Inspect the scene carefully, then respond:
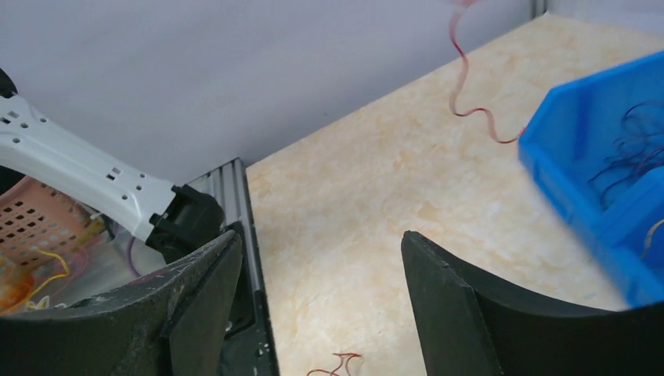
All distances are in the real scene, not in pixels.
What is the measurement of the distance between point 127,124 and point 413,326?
2.000 feet

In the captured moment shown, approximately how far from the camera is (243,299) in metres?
0.452

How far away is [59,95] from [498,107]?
0.737 m

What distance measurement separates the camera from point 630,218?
0.868ft

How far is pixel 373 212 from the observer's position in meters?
0.485

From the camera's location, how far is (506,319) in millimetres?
65

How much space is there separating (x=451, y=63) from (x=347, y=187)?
0.370m

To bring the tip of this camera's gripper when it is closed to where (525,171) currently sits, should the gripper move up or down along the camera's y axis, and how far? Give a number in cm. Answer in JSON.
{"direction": "up", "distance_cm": 4.5}

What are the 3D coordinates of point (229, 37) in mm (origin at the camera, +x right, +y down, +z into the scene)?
(-184, -271, 600)

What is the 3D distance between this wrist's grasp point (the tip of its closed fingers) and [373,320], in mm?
260

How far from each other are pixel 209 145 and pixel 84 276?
1.112 ft

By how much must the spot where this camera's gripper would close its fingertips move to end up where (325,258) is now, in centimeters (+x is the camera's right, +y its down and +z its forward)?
(-0.5, 7.1, 31.0)

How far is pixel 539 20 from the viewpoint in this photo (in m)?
0.681

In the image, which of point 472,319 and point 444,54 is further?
point 444,54

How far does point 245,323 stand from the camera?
42.5cm

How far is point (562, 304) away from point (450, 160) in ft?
1.481

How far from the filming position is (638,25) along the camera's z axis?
21.96 inches

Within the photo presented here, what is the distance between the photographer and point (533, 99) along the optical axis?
1.718 feet

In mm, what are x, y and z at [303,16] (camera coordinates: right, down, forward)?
(-52, -317, 612)

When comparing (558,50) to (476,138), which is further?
(558,50)

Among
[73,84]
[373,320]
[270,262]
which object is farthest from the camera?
[73,84]

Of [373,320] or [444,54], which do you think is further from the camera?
[444,54]

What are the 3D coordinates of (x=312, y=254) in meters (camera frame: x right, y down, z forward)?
(-0.028, 0.089, 0.472)

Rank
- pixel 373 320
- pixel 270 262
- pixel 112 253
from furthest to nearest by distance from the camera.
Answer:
pixel 112 253 → pixel 270 262 → pixel 373 320

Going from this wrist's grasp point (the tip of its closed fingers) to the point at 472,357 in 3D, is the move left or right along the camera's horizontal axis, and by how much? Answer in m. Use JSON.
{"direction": "right", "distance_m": 0.037}

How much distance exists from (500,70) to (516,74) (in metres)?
0.032

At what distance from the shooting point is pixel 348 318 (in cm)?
38.6
